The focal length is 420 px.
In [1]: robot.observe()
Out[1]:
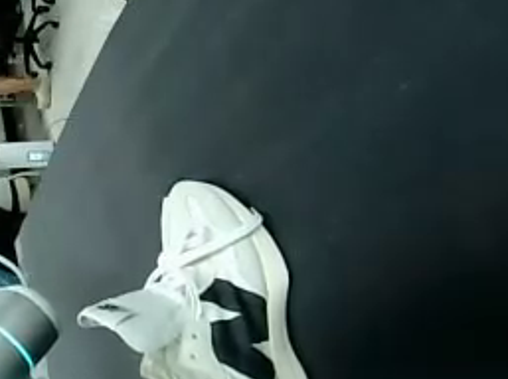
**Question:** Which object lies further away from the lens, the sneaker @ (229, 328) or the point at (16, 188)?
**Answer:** The point at (16, 188).

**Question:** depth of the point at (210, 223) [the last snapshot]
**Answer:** 0.366 meters.

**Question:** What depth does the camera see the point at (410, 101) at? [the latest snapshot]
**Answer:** 0.292 meters.

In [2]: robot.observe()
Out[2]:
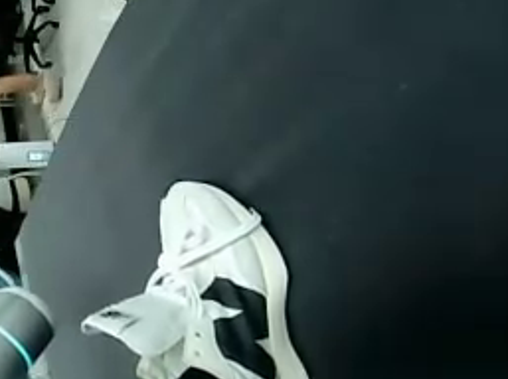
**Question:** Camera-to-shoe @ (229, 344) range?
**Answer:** 0.314 meters.

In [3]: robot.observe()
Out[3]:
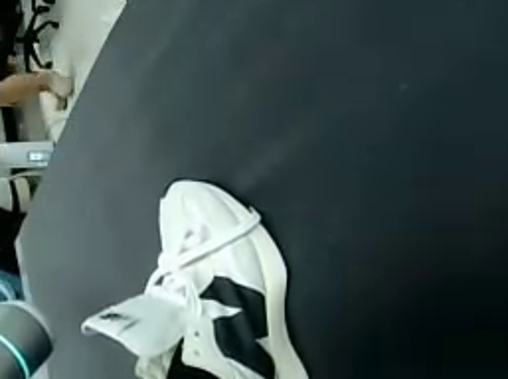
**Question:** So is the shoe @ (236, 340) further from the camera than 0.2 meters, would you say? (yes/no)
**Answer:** Yes.

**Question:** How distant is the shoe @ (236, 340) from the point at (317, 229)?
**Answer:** 0.113 meters.

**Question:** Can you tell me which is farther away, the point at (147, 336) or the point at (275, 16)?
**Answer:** The point at (275, 16).

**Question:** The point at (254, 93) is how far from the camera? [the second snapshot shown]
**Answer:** 0.404 meters.

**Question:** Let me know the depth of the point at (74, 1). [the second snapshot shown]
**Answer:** 2.806 meters.

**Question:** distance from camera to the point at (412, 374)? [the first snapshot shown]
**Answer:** 0.275 meters.

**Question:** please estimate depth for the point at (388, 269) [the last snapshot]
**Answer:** 0.300 meters.

